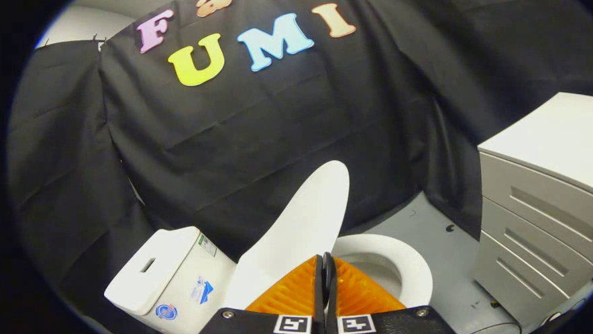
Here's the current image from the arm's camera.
Q1. At what distance from the camera does the booth wall at (270,136) appear, in centimetres? Use a full sentence.
A1. The depth at the booth wall at (270,136) is 109.5 cm.

Q2. ok so the toilet at (182,281) and pixel (363,150), which one is further away from the camera in this shot
Use a full sentence.
A2. Between the toilet at (182,281) and pixel (363,150), the more distant from the lens is pixel (363,150).

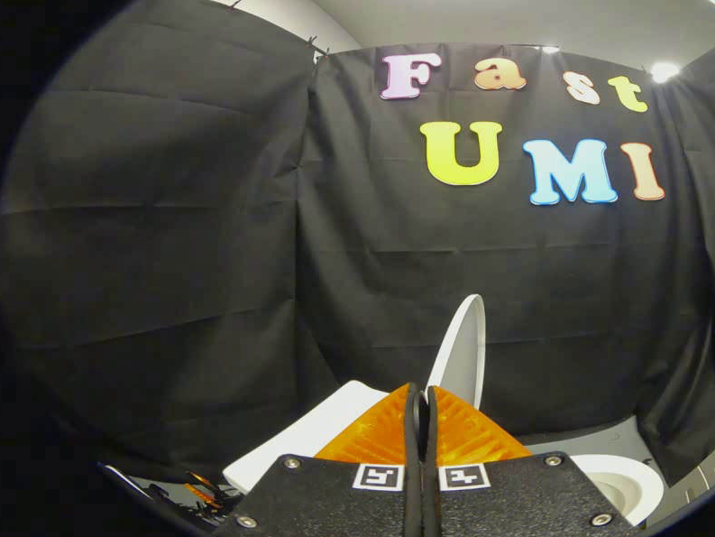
Q3. At what distance from the camera does pixel (585,189) appear, in centimetres? Use a full sentence.
A3. The depth at pixel (585,189) is 83.5 cm.

Q4. ok so pixel (224,313) and pixel (306,188), which one is further away from the camera in this shot
Use a full sentence.
A4. Between pixel (224,313) and pixel (306,188), the more distant from the lens is pixel (306,188).

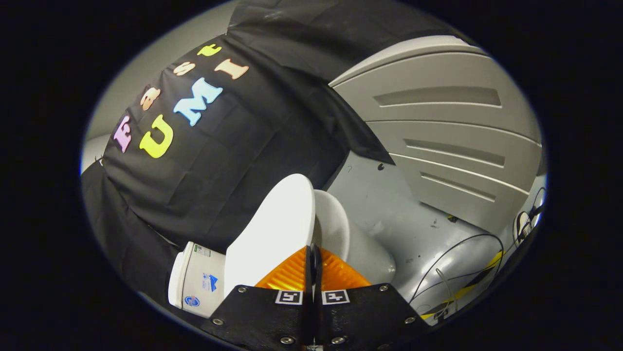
Q5. At what distance from the camera does the floor at (390,204) appear, in centimetres? Use a full sentence.
A5. The depth at the floor at (390,204) is 67.0 cm.

Q6. ok so pixel (427,259) and pixel (205,149), which one is further away from the camera in this shot
Use a full sentence.
A6. Between pixel (427,259) and pixel (205,149), the more distant from the lens is pixel (205,149).

